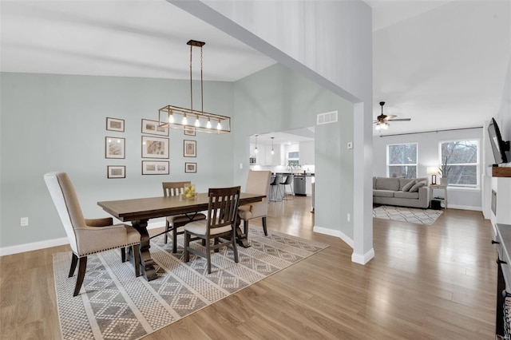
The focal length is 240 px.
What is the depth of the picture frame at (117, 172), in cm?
401.6
